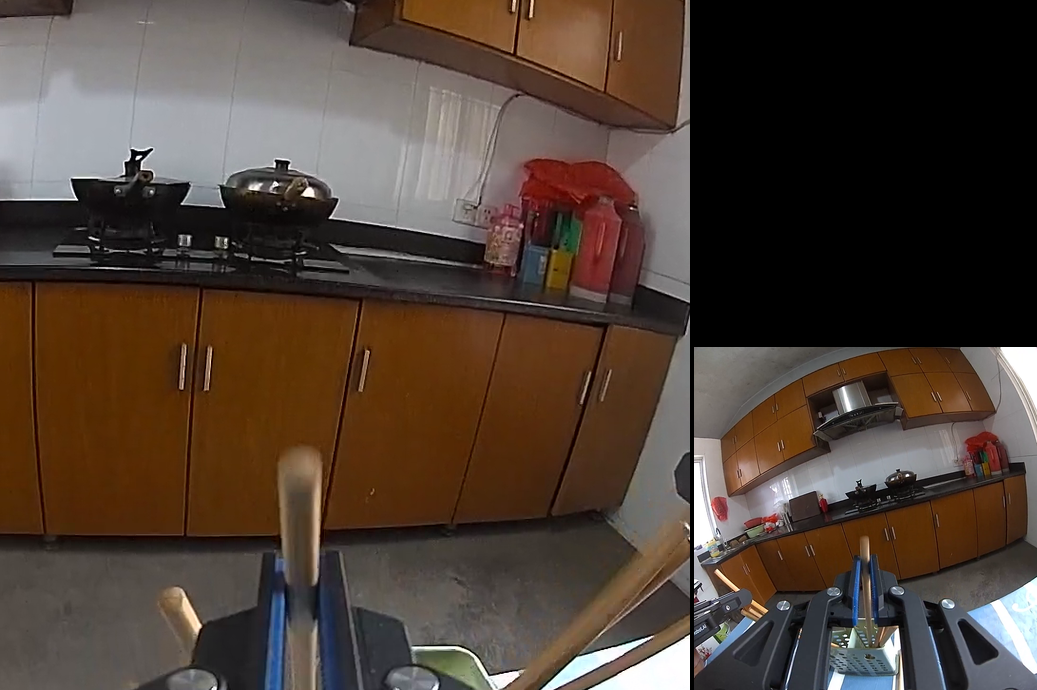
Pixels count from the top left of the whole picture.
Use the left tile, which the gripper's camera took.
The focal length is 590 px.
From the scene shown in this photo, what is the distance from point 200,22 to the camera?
159.8 centimetres

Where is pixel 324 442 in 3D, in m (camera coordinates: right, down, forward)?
(-0.052, 0.250, 1.493)

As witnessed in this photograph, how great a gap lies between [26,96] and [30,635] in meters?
1.523

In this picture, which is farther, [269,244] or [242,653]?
[269,244]

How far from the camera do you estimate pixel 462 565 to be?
1627mm

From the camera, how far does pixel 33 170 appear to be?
5.125 feet

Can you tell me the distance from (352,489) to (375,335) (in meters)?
0.441

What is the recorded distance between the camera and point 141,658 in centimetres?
107.6

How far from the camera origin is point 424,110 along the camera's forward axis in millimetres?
1900

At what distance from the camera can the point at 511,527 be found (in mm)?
1875

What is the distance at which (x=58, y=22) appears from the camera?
4.767 ft

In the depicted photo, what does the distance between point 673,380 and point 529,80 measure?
1.126 metres

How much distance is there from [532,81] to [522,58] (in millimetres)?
252

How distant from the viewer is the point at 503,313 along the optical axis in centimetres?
153.9

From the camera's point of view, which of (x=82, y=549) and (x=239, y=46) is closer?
(x=82, y=549)

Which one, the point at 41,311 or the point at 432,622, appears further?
the point at 432,622

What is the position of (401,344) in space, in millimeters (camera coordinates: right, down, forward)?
(142, -3, 1473)
